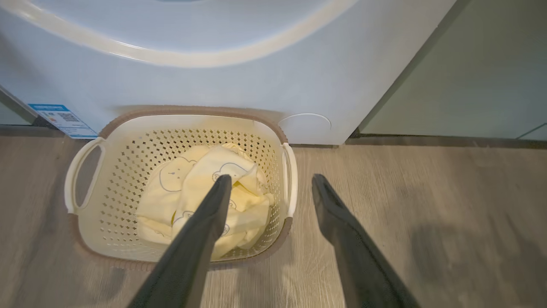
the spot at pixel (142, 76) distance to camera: 0.29m
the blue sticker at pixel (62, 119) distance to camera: 0.37m
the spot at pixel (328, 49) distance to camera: 0.26m
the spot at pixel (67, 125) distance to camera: 0.39m
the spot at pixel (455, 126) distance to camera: 0.42m
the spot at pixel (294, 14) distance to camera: 0.23m
